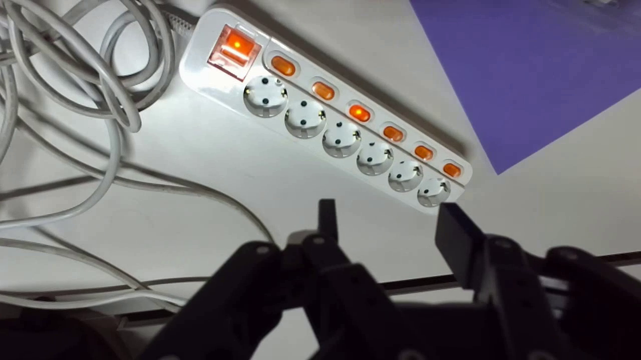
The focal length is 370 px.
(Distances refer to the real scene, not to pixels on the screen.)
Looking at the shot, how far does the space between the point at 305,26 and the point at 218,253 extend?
0.288m

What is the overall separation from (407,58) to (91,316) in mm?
501

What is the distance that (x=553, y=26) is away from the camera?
1.216ft

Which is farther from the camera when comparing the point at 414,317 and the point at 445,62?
the point at 445,62

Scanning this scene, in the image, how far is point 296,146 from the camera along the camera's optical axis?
40.1 centimetres

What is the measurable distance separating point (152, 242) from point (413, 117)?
13.25 inches

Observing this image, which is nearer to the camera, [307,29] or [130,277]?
[307,29]

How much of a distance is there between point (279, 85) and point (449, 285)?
0.395m

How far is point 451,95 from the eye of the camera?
1.294 feet

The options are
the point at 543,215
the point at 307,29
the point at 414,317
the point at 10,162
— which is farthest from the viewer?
the point at 543,215

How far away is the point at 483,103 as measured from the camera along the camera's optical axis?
0.404 metres

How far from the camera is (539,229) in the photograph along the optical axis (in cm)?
52.1

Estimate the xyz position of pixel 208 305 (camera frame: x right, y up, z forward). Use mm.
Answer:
(-29, -31, 92)

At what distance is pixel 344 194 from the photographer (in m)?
0.441

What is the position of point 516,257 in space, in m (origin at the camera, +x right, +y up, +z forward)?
(0.062, -0.024, 0.118)

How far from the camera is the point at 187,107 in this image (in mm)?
364

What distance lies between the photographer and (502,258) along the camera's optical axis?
11.7cm

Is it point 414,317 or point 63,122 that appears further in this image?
point 63,122

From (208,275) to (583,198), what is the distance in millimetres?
515

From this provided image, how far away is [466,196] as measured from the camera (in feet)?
1.539

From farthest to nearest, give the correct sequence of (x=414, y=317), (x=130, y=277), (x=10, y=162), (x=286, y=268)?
(x=130, y=277)
(x=10, y=162)
(x=286, y=268)
(x=414, y=317)

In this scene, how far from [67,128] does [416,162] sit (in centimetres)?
35.0

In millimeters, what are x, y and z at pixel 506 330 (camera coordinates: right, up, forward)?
(39, -32, 78)
